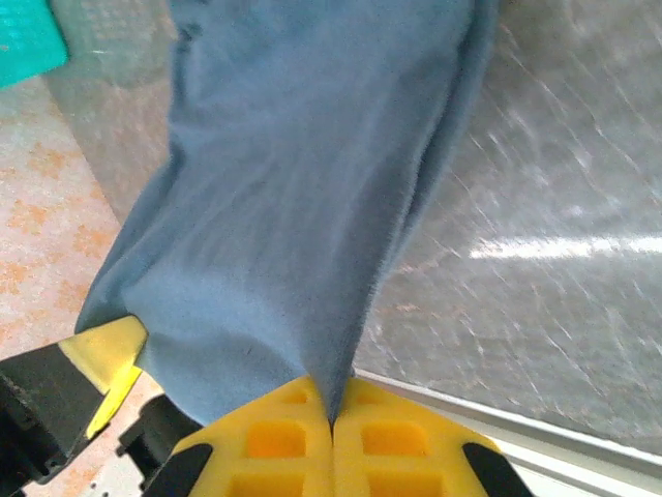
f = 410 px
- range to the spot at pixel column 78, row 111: 52.8cm.
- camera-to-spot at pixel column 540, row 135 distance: 15.9cm.
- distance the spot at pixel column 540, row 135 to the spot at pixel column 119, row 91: 40.9cm.
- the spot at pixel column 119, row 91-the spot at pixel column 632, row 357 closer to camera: The spot at pixel column 632, row 357.
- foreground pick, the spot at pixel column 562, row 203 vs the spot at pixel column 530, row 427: The spot at pixel column 562, row 203.
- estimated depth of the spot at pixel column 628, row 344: 17.2cm.
